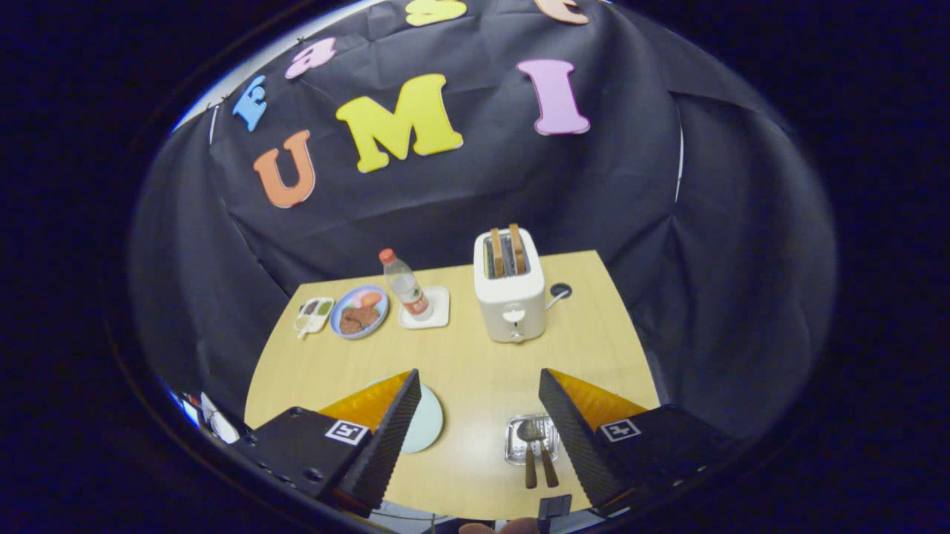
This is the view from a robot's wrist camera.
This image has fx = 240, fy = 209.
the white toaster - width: 12.1 cm
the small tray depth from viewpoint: 62.7 cm
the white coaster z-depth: 60.0 cm
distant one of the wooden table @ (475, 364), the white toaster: the wooden table
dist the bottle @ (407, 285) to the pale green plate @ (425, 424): 33.2 cm
